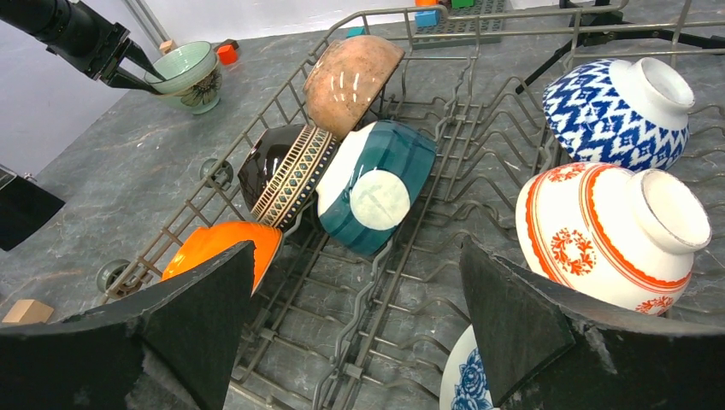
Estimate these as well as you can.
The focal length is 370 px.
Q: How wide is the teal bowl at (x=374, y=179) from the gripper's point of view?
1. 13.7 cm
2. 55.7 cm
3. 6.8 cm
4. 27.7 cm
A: 3
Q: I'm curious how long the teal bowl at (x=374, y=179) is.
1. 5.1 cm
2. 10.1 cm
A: 2
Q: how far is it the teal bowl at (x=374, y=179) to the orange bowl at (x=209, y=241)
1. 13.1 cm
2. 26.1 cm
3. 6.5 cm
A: 1
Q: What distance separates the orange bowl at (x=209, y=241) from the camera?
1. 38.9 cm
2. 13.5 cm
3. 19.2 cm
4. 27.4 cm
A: 4
